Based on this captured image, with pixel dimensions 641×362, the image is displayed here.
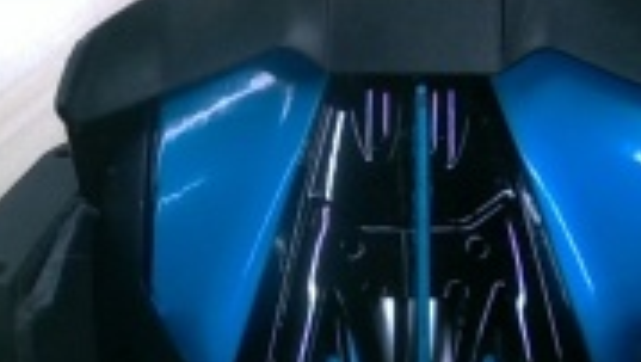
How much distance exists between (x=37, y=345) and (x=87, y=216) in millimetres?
16

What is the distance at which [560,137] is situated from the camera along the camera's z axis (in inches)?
2.89

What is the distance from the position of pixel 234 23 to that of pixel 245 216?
19 mm

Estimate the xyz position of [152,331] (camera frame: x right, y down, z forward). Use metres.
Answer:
(-0.017, 0.015, 0.078)

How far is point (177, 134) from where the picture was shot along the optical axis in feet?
0.25

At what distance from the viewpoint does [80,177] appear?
0.266 ft

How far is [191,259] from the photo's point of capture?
77 millimetres

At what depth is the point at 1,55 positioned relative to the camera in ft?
0.91

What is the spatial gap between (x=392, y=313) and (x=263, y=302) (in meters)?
0.01

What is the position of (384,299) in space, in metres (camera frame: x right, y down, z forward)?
(0.006, 0.011, 0.074)

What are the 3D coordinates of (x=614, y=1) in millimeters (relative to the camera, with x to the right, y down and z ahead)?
(28, -17, 74)

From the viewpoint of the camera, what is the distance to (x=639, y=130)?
73mm

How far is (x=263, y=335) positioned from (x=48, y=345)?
20mm

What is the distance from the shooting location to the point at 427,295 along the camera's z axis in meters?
0.07

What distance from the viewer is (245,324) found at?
7.6cm

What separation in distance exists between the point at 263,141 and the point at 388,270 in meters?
0.02

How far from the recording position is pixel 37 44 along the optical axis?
0.28m
